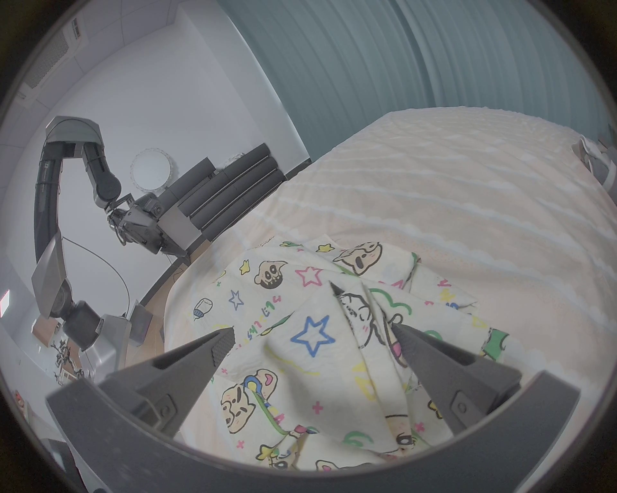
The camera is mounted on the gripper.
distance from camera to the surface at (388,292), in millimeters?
107 millimeters

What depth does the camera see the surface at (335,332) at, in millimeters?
88 millimeters

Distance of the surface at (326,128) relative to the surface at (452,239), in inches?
79.9 inches

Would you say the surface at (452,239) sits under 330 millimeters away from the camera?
yes

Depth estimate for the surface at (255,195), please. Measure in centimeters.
180.8 centimeters

